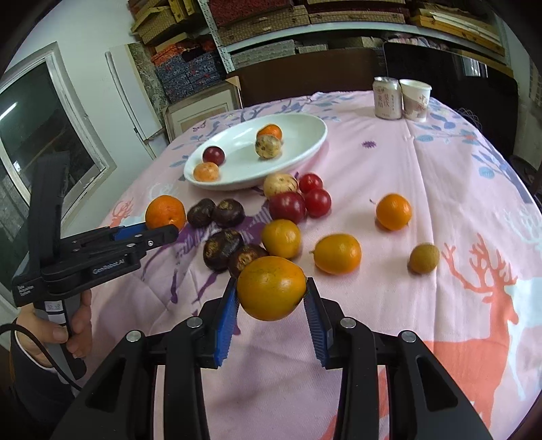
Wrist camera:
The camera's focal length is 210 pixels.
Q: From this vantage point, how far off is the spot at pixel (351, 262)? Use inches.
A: From the lens, the spot at pixel (351, 262) is about 6.1 in away.
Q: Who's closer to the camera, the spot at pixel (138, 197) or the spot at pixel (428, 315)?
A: Between the spot at pixel (138, 197) and the spot at pixel (428, 315), the one closer to the camera is the spot at pixel (428, 315).
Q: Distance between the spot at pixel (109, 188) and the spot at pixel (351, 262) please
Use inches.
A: Measured in 3D, the distance from the spot at pixel (109, 188) to the spot at pixel (351, 262) is 56.1 in.
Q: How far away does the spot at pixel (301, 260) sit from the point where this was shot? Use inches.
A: Measured from the camera, the spot at pixel (301, 260) is 7.7 in away.
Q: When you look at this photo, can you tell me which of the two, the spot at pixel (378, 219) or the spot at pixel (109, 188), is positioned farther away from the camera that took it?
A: From the camera's viewpoint, the farther of the spot at pixel (378, 219) and the spot at pixel (109, 188) is the spot at pixel (109, 188).
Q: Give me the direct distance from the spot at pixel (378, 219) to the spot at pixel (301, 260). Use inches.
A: The straight-line distance between the spot at pixel (378, 219) and the spot at pixel (301, 260) is 3.5 in.
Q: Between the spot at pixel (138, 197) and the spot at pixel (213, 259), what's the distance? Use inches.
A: The Euclidean distance from the spot at pixel (138, 197) to the spot at pixel (213, 259) measures 13.1 in.
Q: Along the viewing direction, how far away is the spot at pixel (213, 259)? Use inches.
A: In camera coordinates, the spot at pixel (213, 259) has a depth of 8.0 in.
